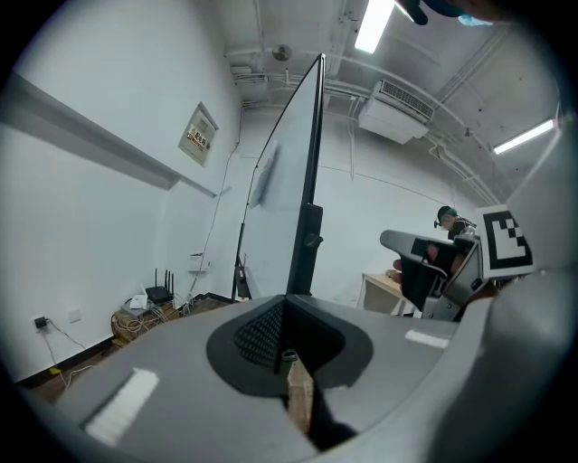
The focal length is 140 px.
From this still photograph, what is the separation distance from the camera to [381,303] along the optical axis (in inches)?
66.91

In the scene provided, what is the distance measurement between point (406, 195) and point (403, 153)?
82.7cm

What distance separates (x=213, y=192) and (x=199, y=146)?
586mm

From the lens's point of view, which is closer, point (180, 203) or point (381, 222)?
point (180, 203)

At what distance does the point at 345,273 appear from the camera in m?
1.790

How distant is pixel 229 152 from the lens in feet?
5.529

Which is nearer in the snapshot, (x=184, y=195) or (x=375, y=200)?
(x=184, y=195)

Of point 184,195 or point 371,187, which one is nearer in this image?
point 184,195

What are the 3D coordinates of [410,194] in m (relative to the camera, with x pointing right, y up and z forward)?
(2.051, 0.616, 1.828)

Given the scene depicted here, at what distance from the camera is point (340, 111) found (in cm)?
175.6

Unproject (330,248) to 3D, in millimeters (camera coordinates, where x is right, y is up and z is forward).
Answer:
(560, -226, 1789)

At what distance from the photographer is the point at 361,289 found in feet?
5.826

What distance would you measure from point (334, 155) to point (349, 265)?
1.616 metres

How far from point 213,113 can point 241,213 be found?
1.280m

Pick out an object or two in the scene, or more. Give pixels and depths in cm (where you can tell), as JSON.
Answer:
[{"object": "wall sign", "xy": [200, 134], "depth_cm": 109.1}, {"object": "whiteboard", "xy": [276, 199]}]

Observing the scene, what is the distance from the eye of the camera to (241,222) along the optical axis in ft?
5.796

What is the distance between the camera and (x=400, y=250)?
13.3 centimetres

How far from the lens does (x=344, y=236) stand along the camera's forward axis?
5.888ft
